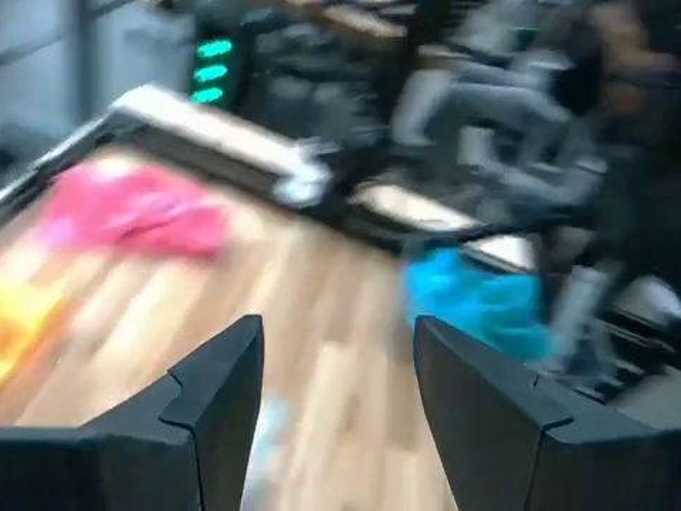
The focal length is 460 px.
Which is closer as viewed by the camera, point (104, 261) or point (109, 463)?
point (109, 463)

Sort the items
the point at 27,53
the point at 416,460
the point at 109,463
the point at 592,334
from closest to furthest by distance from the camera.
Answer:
the point at 109,463
the point at 416,460
the point at 592,334
the point at 27,53

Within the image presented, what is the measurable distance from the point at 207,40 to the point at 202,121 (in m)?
1.459

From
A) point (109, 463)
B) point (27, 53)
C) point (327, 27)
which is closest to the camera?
point (109, 463)

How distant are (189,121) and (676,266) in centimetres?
69.9

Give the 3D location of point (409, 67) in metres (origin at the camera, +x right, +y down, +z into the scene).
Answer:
(0.080, -0.222, 0.553)

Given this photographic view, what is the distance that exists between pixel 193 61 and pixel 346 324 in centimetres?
190.0

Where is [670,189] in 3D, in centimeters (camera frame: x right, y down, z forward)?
(25.6, -5.1, 37.8)

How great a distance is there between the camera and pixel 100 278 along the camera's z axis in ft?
1.694

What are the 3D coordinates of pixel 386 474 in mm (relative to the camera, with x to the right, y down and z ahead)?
(47, 228, 480)

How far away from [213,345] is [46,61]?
2834mm

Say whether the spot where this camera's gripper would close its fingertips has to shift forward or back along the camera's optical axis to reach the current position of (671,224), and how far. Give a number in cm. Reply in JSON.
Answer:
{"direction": "forward", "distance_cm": 27.4}

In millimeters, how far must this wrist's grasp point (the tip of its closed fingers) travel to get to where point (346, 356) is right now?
467

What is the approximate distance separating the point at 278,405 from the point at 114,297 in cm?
22.5

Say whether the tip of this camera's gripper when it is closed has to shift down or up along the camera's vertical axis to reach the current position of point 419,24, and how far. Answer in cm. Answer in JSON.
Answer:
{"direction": "up", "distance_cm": 27.8}

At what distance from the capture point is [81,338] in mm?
460

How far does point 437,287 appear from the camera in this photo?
0.591 metres

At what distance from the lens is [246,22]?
5.870ft

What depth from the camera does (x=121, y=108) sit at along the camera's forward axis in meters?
0.727

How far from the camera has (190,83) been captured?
2118 millimetres

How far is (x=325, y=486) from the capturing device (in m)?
0.449

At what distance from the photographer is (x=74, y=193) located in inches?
21.53

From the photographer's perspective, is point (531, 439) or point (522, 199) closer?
point (531, 439)

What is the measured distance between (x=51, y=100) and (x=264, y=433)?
2246mm

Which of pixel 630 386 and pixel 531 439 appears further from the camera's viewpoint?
pixel 630 386

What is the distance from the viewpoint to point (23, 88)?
204.5 centimetres

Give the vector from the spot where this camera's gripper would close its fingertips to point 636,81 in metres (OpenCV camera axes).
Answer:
(0.231, -0.157, 0.270)
